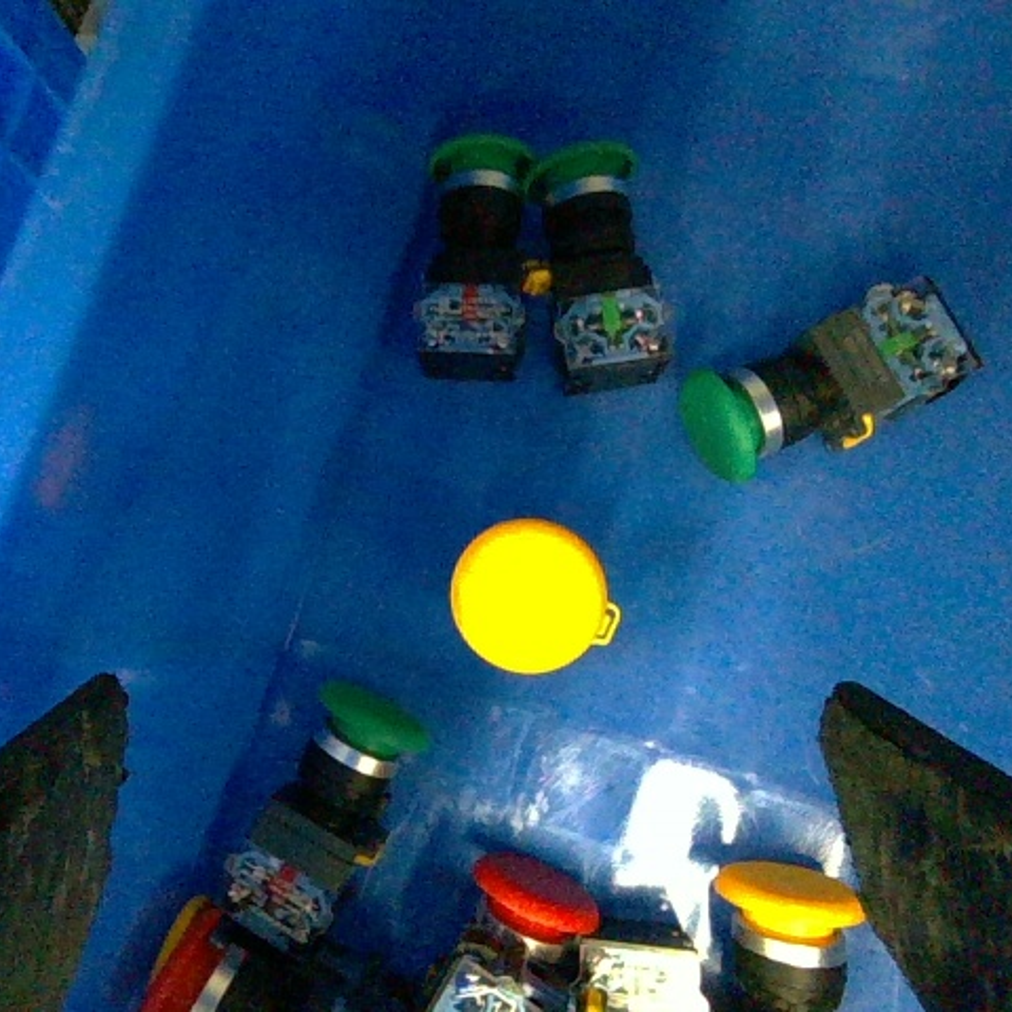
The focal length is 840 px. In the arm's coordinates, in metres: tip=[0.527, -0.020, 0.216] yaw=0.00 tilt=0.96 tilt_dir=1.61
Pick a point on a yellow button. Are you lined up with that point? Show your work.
Yellow button: pixel (787, 905)
Going straight down, the gripper lands at: (429, 825)
Offset right in the picture ≈ 0.096 m
Offset up in the picture ≈ -0.022 m
Picture right, in the arm's axes = (cos(yaw), sin(yaw)) = (cos(0.00), sin(0.00)) = (1.000, 0.000)
Picture up, in the arm's axes = (-sin(yaw), cos(yaw)) = (0.000, 1.000)
Move = offset right × picture right + offset up × picture up = 0.096 × (1.000, 0.000) + (-0.022) × (0.000, 1.000) = (0.096, -0.022) m
New position = tip + move = (0.527, -0.020) + (0.096, -0.022) = (0.623, -0.042) m
Length of the move = √(0.096² + (-0.022)²) = 0.098 m
Lined up (within 0.02 m)? 0.098 ≥ 0.02, so no
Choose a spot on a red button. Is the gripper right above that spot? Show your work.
Red button: pixel (534, 897)
Going straight down, the gripper lands at: (429, 825)
Offset right in the picture ≈ 0.029 m
Offset up in the picture ≈ -0.021 m
Picture right, in the arm's axes = (cos(yaw), sin(yaw)) = (cos(0.00), sin(0.00)) = (1.000, 0.000)
Picture up, in the arm's axes = (-sin(yaw), cos(yaw)) = (0.000, 1.000)
Move = offset right × picture right + offset up × picture up = 0.029 × (1.000, 0.000) + (-0.021) × (0.000, 1.000) = (0.029, -0.021) m
New position = tip + move = (0.527, -0.020) + (0.029, -0.021) = (0.556, -0.041) m
Length of the move = √(0.029² + (-0.021)²) = 0.036 m
Lined up (within 0.02 m)? 0.036 ≥ 0.02, so no
